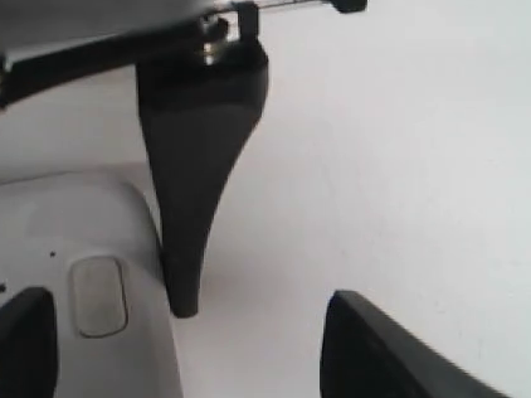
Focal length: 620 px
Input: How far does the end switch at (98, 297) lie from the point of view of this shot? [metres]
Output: About 0.150 m.
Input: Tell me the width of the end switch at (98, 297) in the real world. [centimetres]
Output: About 1.3 cm.
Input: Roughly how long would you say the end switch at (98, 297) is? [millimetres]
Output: About 19 mm.
